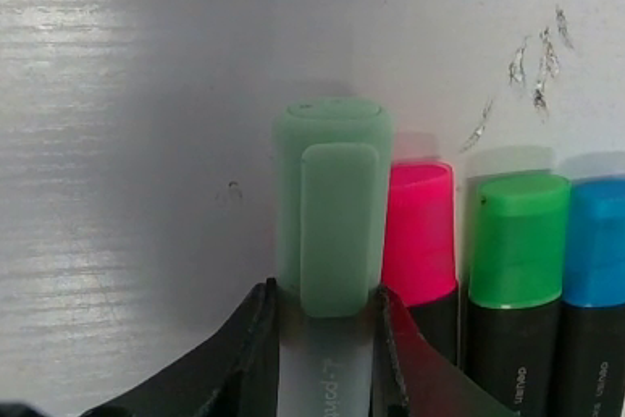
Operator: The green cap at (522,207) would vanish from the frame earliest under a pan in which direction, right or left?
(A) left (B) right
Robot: (A) left
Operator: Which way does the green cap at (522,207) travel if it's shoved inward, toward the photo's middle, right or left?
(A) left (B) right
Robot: (A) left
